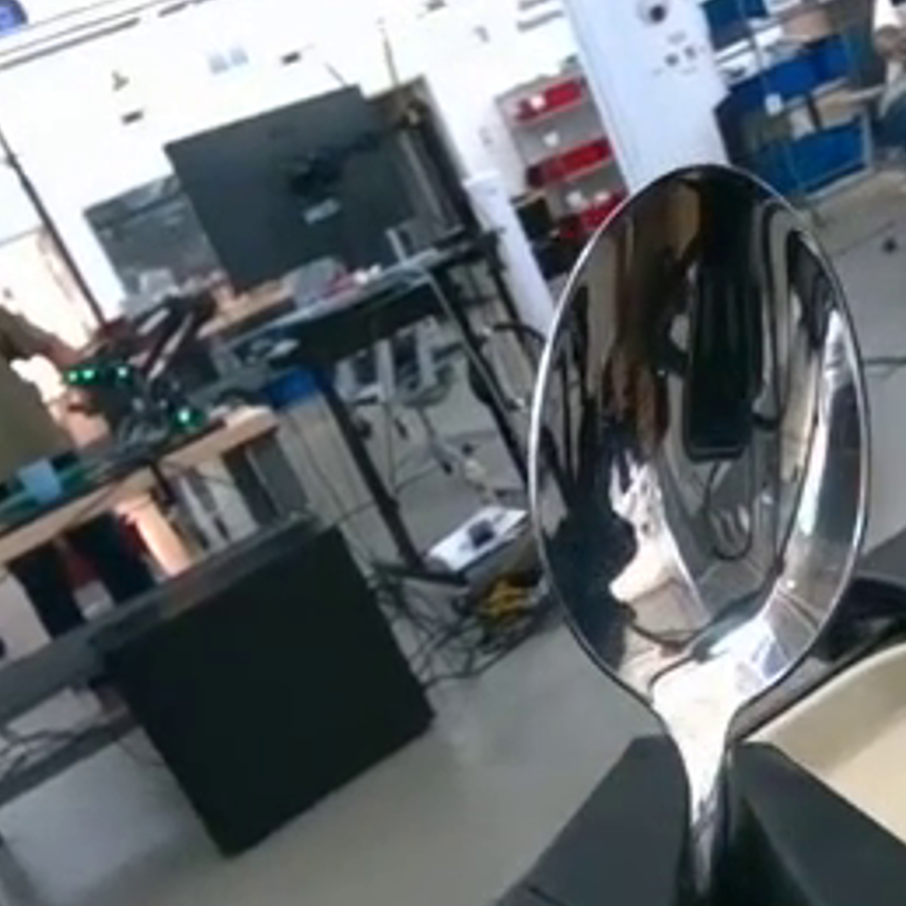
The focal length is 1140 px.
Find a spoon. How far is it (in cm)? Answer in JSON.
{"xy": [701, 393], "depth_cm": 11.5}
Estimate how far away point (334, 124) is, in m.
3.388
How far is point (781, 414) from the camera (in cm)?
11.5
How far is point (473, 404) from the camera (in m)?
4.249
